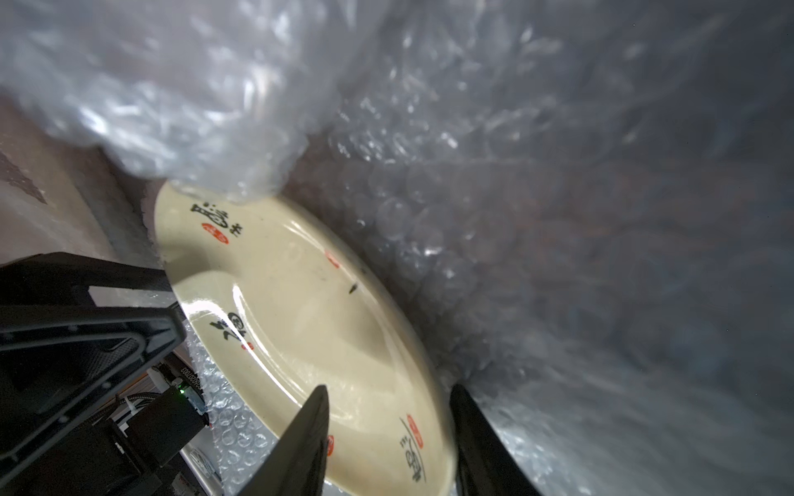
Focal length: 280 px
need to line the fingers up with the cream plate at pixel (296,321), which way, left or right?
left
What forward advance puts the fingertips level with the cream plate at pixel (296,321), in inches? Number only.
1.5
